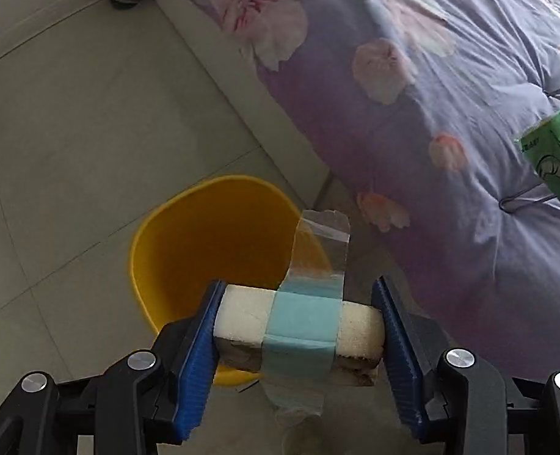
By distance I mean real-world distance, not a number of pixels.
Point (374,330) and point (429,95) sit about 0.345 m from each other.
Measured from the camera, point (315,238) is 0.136 m away.
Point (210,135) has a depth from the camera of 0.879 m.
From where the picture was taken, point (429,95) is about 0.367 m away.
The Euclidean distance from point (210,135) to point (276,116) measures 0.236 m.
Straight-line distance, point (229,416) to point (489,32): 0.840 m.
